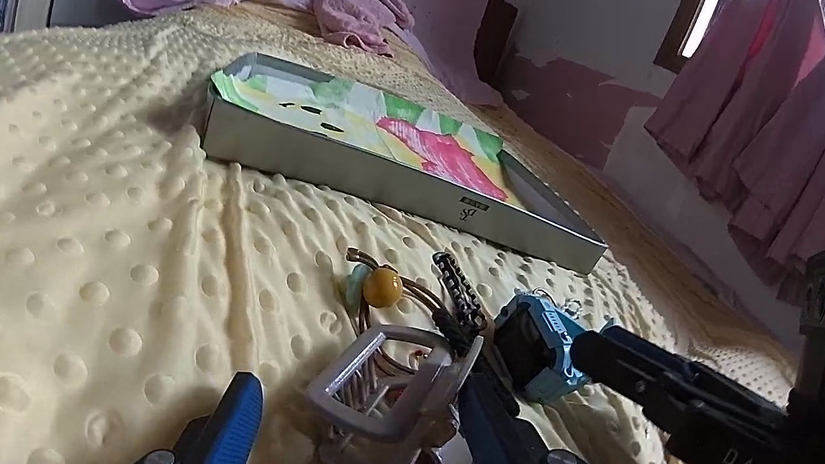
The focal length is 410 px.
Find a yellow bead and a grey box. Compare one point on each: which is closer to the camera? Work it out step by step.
Yellow bead: at (383, 286), depth ≈ 17.8 cm
Grey box: at (552, 232), depth ≈ 29.4 cm
Comparison: 17.8 < 29.4
Closer: yellow bead
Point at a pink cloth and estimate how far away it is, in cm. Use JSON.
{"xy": [353, 6], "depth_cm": 109.1}
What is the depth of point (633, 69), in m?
1.059
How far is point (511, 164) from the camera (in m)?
0.487
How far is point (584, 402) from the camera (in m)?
0.189
